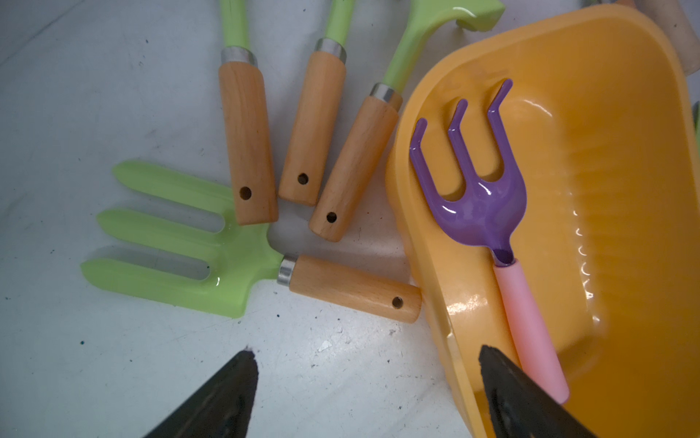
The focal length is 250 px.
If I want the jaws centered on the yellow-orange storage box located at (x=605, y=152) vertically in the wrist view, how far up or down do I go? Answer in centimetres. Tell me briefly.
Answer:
Looks like 5.2cm up.
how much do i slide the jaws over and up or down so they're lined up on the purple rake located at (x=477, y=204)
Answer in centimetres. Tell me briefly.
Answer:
About 8.0cm to the right and 2.1cm up.
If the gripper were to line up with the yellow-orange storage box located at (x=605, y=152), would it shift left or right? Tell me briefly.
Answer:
Right, that's it.
